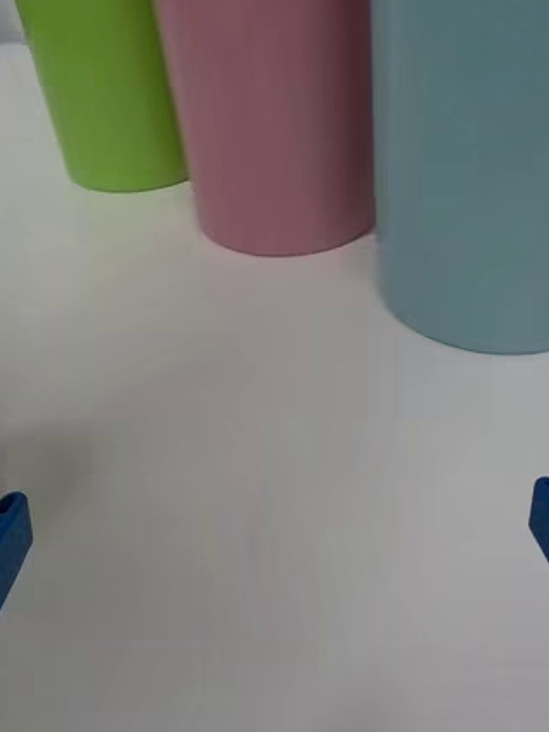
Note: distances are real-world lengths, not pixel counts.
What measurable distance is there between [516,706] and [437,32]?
27.3cm

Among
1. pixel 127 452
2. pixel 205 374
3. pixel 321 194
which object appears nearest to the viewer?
pixel 127 452

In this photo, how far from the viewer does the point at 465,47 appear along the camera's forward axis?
0.930ft

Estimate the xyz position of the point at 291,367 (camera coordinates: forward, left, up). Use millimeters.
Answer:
(404, -10, 0)

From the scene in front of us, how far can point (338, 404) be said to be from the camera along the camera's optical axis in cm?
37.8

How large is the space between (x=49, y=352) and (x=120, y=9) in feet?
0.877

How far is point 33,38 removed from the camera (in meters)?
0.532

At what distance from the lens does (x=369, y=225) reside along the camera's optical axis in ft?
1.655

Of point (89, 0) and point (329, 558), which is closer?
point (329, 558)

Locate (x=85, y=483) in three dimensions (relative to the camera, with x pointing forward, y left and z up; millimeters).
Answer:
(351, 96, -59)

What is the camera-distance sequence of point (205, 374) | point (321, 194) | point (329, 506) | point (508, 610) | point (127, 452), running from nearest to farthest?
point (508, 610) < point (329, 506) < point (127, 452) < point (205, 374) < point (321, 194)

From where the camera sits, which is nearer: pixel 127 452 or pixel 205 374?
pixel 127 452

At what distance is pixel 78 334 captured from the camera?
0.444m

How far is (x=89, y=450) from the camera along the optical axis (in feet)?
1.204

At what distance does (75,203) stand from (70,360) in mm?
217

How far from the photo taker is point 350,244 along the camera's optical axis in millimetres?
499

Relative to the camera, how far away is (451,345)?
15.85 inches

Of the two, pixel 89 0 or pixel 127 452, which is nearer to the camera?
pixel 127 452

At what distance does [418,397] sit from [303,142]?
18.2cm

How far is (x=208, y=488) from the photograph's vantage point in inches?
13.48

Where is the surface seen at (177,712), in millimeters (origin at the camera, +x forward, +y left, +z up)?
(265, 36, -130)

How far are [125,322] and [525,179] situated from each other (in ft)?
0.861

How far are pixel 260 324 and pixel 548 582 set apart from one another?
225 millimetres
